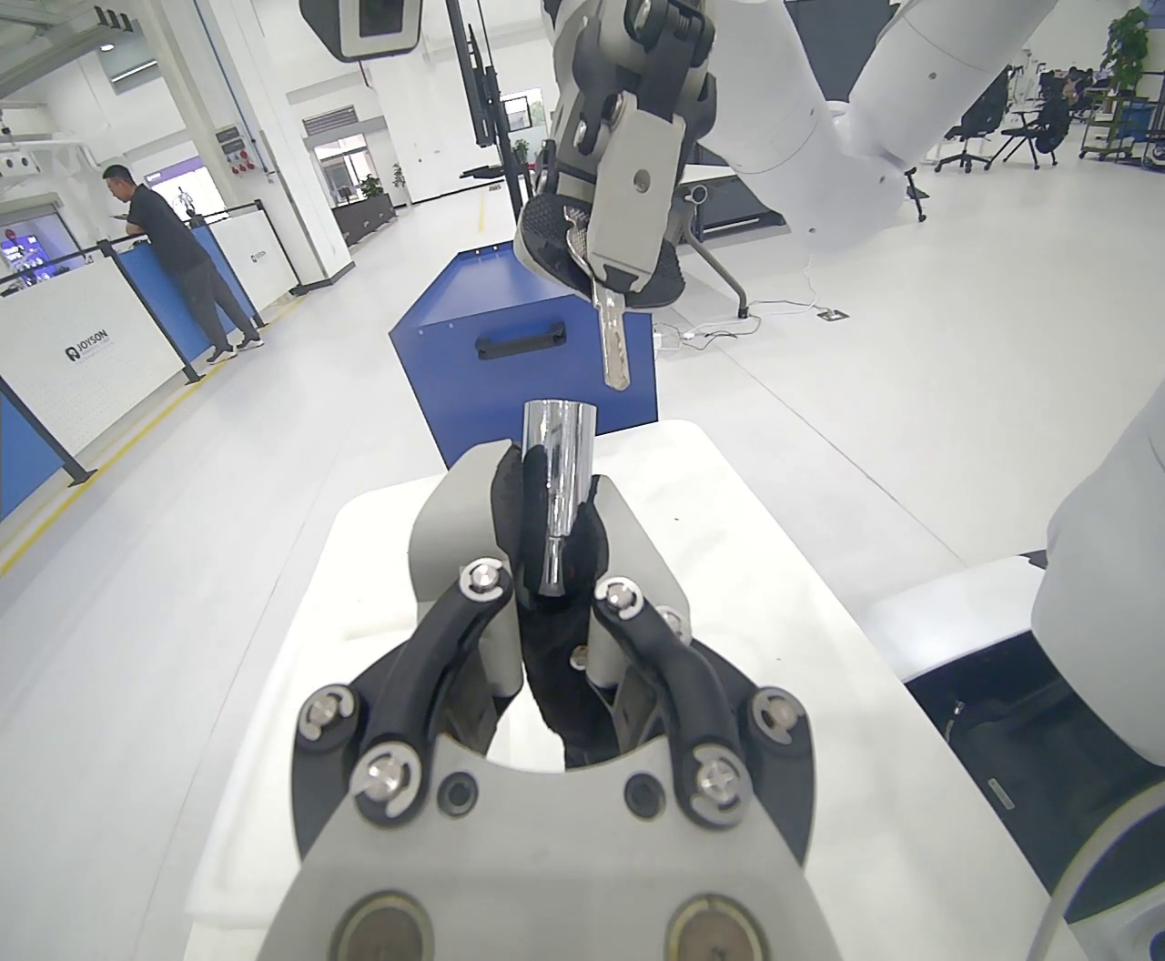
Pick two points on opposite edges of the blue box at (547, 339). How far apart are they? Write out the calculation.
Real span ≈ 39.9 cm
Endpoints: (405, 369), (650, 318)
Span in the image = √((650 - 405)² + (369 - 318)²) = 250 px
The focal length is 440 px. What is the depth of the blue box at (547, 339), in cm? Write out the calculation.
Distance from the camera = focal length · real span / span in the image = 440 · 39.9 / 250 = 70.2 cm
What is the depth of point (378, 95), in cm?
526.6
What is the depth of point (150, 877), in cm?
82.8
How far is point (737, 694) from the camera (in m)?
0.077
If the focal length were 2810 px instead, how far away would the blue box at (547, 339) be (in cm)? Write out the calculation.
Distance from the camera = focal length · real span / span in the image = 2810 · 39.9 / 250 = 448.5 cm
